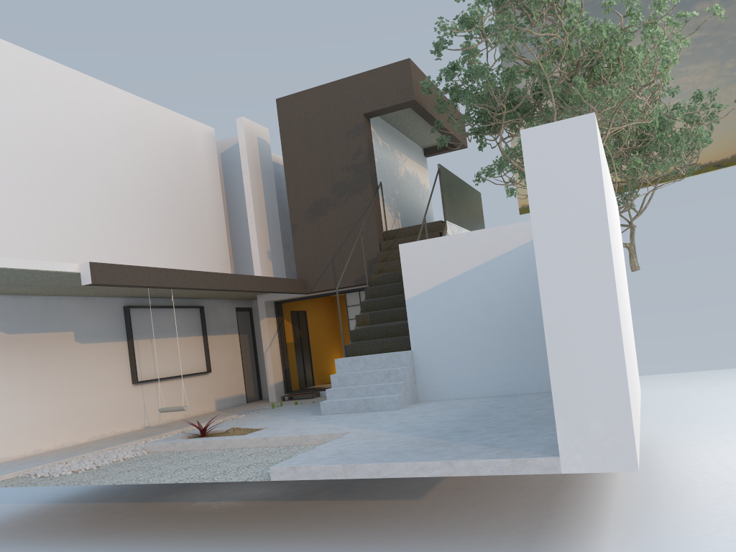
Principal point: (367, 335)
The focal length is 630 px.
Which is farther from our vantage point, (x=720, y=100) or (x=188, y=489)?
(x=720, y=100)

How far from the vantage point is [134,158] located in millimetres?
11022

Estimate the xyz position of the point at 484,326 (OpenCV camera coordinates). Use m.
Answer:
(1.56, -0.13, 8.55)

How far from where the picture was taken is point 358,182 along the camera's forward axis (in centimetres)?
1152

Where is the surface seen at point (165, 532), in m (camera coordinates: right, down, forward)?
(-2.07, 2.00, 6.48)

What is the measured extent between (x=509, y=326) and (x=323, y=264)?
4.56 meters

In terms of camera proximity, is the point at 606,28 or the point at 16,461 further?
the point at 606,28

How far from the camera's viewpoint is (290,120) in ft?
39.4

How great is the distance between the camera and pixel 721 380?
13198 millimetres

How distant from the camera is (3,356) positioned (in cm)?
836

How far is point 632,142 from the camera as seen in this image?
1485 cm

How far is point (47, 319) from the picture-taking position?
29.7ft

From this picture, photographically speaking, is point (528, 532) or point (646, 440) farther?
point (646, 440)

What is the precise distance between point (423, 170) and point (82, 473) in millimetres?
10209

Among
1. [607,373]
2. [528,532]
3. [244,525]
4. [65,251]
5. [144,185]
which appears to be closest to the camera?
[607,373]

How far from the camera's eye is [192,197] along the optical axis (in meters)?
12.4

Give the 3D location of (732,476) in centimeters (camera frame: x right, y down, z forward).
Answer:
(346, 134, 603)

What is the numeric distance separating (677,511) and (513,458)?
5.93 ft

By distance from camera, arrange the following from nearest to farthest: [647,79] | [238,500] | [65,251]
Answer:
[238,500]
[65,251]
[647,79]

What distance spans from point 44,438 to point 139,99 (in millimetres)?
6168

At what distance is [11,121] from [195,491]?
5.76 meters

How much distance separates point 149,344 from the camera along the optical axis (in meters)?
10.8

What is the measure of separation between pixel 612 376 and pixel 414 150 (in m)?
10.7
